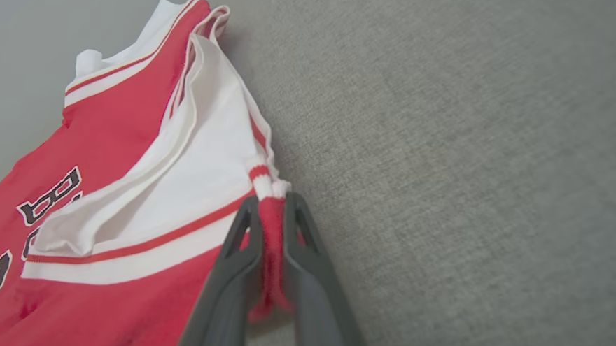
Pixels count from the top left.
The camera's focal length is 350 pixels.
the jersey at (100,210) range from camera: 0.15 m.
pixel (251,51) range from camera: 0.19 m.
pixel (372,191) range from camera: 0.11 m.
